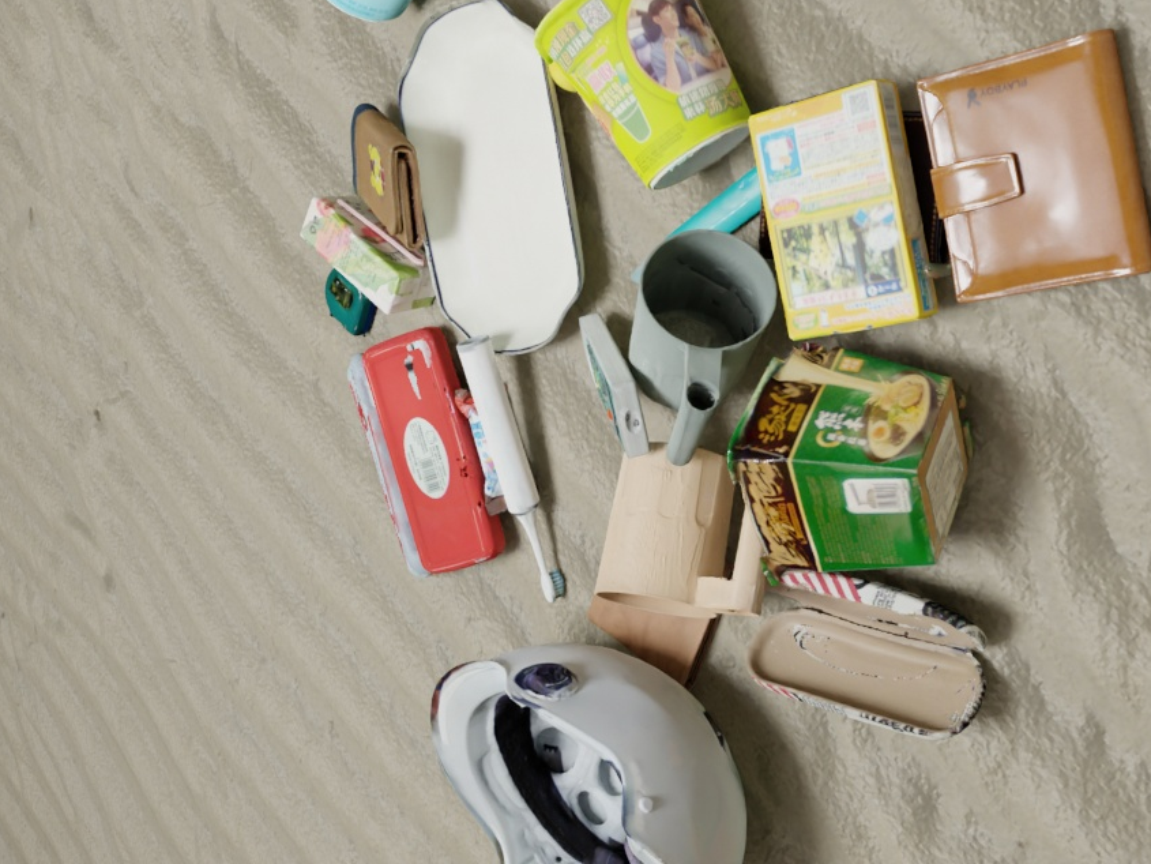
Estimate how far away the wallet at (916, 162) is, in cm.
76.1
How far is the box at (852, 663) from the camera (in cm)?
79.0
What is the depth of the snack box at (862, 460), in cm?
73.3
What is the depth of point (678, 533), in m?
0.790
